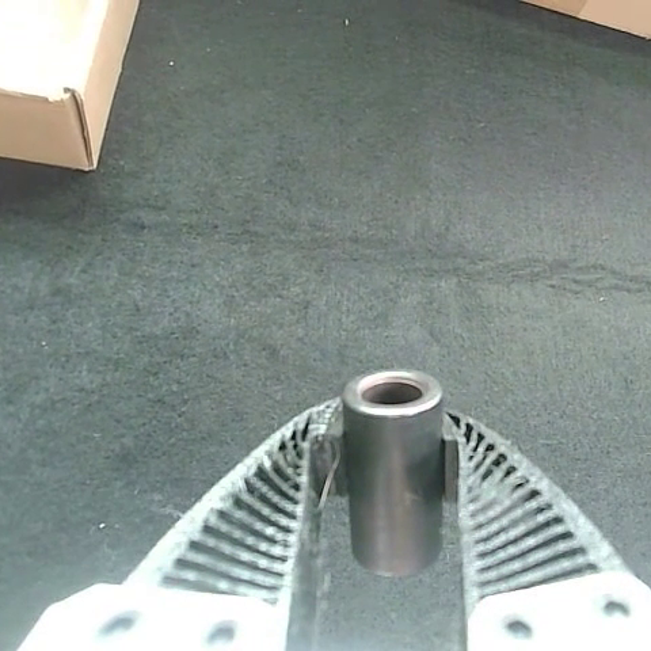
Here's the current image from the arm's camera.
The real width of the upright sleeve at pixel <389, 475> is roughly 19 millimetres.
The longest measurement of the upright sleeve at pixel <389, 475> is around 42 millimetres.
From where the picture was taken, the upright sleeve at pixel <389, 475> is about 116 millimetres away.
